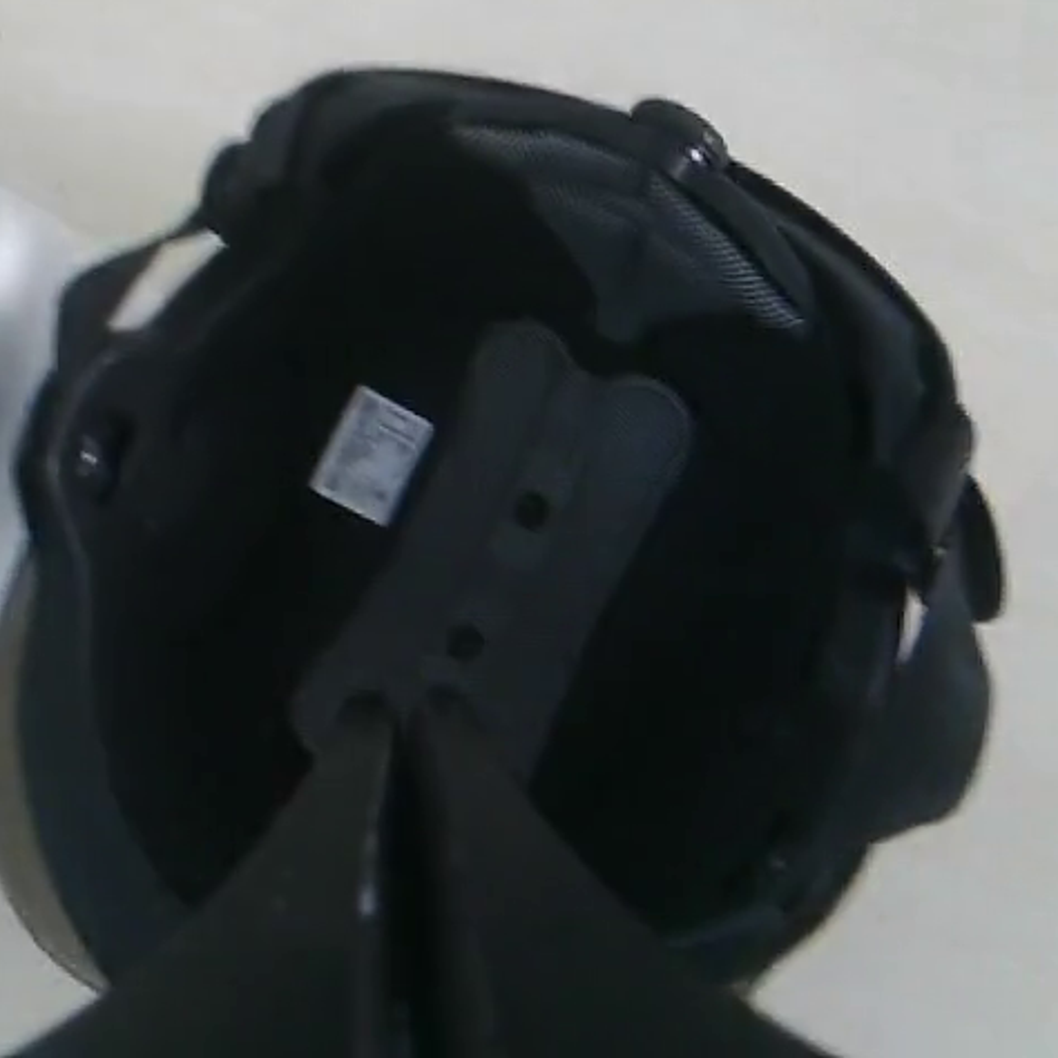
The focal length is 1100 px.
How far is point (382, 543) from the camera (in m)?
0.370
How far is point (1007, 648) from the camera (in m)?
0.386
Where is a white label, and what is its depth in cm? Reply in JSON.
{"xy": [378, 445], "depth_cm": 37.5}
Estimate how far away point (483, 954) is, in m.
0.071
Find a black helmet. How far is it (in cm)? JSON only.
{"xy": [532, 422], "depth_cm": 37.6}
